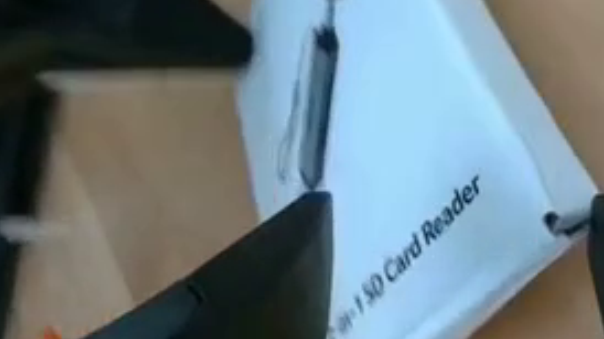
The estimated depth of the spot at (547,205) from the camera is 97 millimeters.
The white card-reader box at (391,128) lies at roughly 130 millimeters from the camera.
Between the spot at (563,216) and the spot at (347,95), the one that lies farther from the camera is the spot at (347,95).
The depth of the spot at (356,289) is 137 millimeters.
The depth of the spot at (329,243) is 99 millimeters.
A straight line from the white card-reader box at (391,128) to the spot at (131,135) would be 165 millimeters long.
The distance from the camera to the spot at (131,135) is 275 millimeters.
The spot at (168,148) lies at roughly 244 millimeters from the camera.
